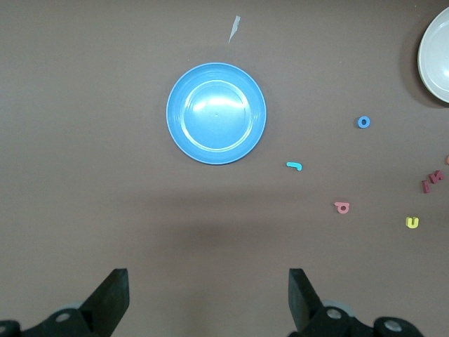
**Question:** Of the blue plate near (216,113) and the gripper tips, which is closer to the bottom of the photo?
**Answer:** the gripper tips

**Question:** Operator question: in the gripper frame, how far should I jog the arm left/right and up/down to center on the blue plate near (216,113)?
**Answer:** left 1.1cm and up 14.6cm

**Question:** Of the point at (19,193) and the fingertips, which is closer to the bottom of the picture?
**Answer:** the fingertips

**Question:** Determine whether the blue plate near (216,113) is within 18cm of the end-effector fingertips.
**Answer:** nope

